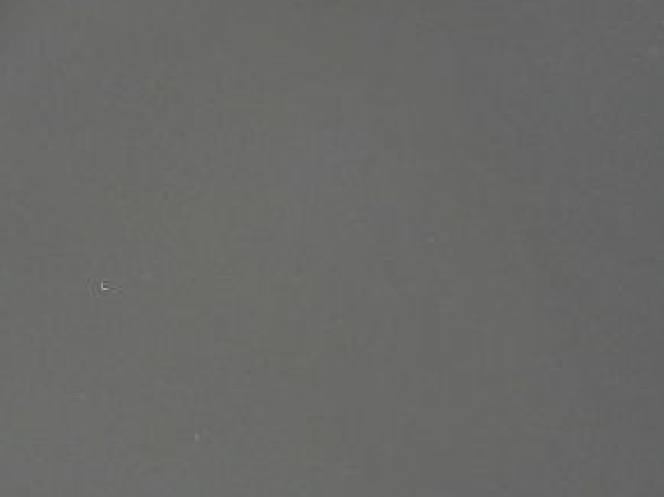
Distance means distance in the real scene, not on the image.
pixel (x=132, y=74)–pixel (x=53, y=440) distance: 14 cm
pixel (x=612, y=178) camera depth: 38 cm
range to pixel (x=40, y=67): 41 cm
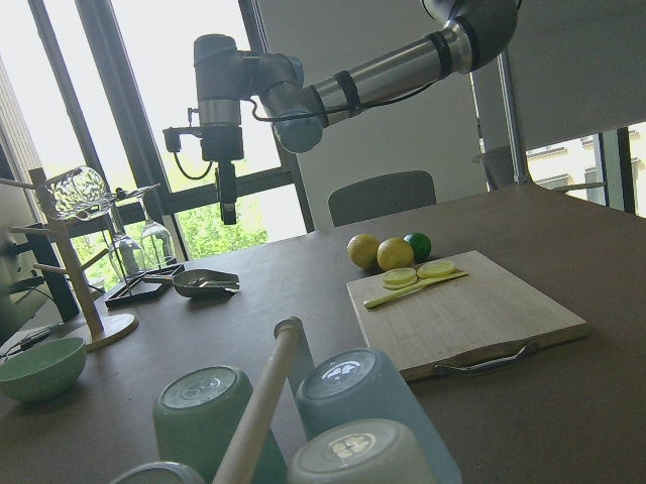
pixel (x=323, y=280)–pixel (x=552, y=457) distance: 59 cm
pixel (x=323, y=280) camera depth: 93 cm
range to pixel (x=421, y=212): 130 cm
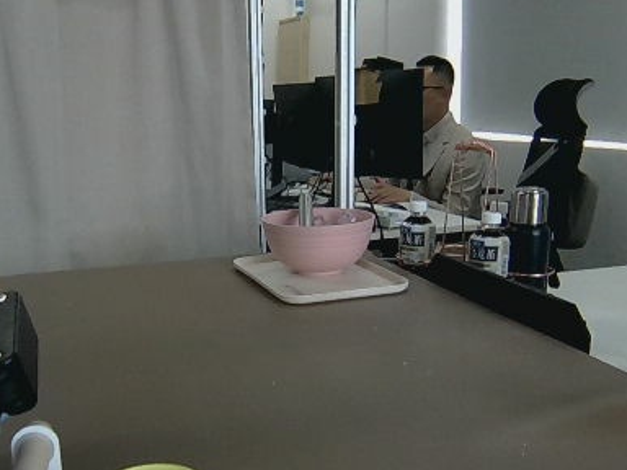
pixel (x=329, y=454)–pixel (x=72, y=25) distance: 153 cm
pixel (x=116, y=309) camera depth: 112 cm
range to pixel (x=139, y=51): 192 cm
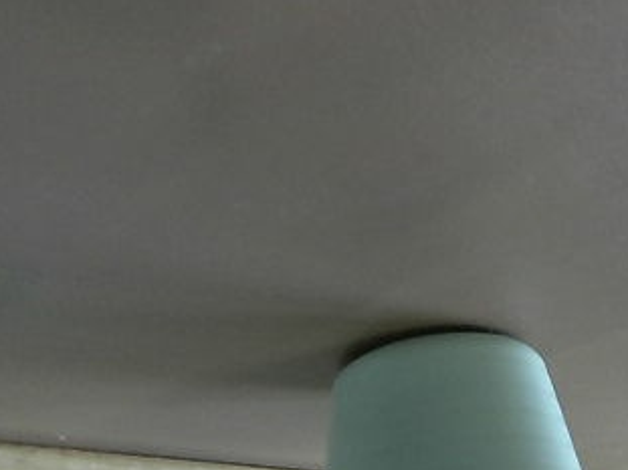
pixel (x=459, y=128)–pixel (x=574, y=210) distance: 4 cm
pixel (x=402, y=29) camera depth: 13 cm
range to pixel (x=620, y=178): 17 cm
